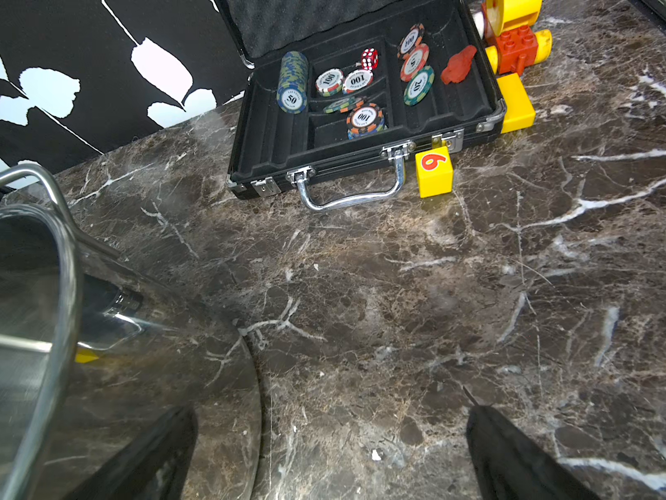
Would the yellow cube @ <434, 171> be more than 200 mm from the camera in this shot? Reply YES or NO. YES
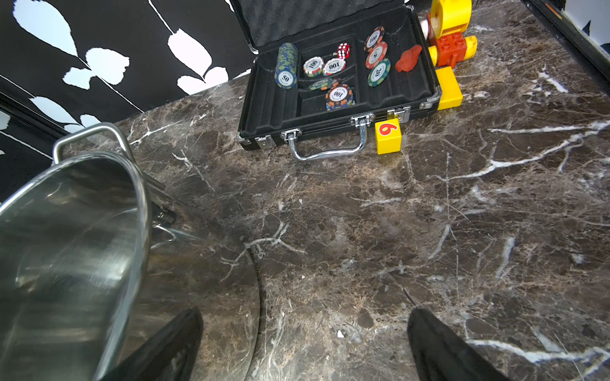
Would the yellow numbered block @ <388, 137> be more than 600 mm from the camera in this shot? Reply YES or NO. NO
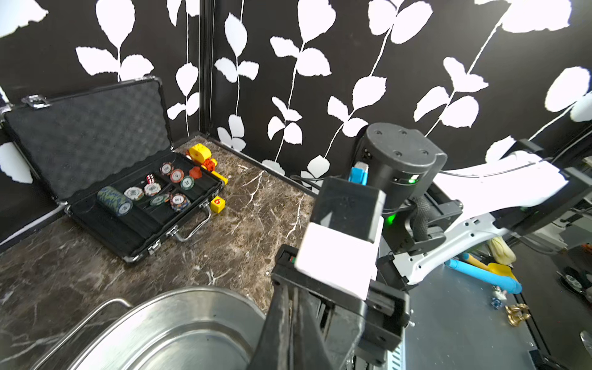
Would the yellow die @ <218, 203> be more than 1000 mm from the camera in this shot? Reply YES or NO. NO
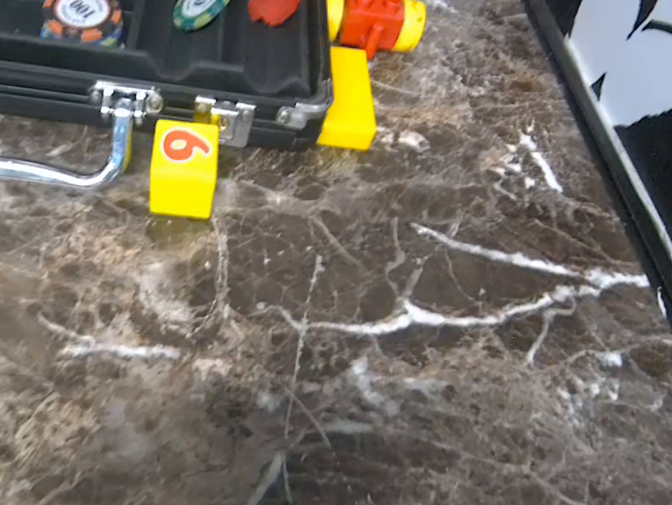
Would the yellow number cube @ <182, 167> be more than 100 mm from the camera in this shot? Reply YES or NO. YES
